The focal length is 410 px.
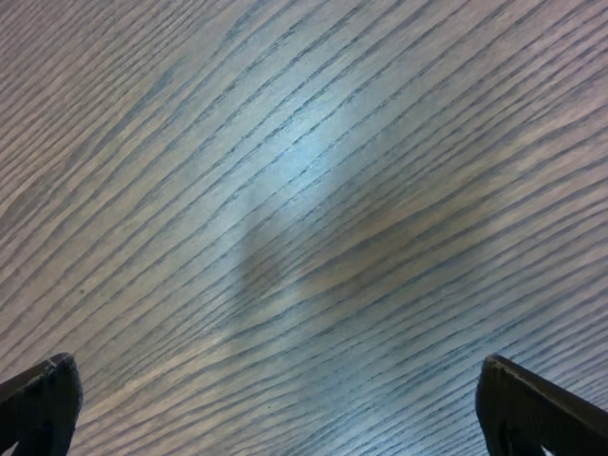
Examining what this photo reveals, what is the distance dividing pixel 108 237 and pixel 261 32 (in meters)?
0.130

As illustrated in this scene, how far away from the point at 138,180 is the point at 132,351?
0.093 m

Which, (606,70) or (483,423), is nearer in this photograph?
(483,423)

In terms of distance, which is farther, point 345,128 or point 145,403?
point 145,403

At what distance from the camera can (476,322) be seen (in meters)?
0.198

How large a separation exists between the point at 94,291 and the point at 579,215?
24.0cm

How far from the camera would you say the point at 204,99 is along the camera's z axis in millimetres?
198

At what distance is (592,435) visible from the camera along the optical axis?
0.065 meters

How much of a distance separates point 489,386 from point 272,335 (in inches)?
5.14

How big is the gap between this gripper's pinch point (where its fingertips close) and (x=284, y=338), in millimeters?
116

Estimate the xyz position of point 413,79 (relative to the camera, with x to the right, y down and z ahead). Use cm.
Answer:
(4.9, -6.7, 18.8)

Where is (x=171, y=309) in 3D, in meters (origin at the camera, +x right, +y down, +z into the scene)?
(-0.070, 0.043, 0.213)

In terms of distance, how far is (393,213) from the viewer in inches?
7.71

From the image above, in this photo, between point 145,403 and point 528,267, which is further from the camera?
point 145,403

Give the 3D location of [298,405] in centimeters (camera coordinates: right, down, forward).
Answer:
(-0.3, 9.2, 21.2)

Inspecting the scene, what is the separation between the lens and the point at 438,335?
20.1 cm

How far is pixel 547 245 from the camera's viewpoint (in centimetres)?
19.1

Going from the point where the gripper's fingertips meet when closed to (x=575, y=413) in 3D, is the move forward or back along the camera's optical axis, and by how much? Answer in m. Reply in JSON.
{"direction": "back", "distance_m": 0.025}

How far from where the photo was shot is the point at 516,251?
7.59 inches

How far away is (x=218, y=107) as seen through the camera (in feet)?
0.648

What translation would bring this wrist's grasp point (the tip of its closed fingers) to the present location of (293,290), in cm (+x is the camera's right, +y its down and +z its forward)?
(0.1, -0.3, 11.0)

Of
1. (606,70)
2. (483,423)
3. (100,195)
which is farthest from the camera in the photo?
(100,195)

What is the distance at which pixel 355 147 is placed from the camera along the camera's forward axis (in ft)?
0.636

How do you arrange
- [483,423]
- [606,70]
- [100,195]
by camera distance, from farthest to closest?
1. [100,195]
2. [606,70]
3. [483,423]

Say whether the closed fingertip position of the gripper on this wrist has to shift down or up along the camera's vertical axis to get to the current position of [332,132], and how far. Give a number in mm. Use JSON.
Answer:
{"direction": "up", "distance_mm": 79}

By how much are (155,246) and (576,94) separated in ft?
0.679
